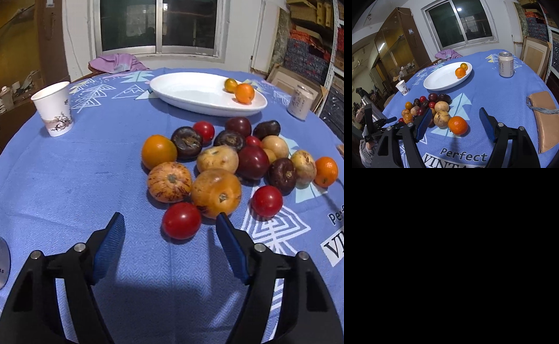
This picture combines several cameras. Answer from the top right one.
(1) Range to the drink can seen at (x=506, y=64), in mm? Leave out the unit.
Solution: 238
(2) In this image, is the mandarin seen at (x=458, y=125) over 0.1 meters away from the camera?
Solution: Yes
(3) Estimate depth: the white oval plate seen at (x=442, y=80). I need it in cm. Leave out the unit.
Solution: 40.9
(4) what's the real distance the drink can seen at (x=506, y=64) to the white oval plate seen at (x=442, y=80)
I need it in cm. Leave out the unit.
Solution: 30.7
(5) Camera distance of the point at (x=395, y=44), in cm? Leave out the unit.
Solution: 106.4
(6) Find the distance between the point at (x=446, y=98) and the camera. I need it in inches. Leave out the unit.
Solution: 9.7
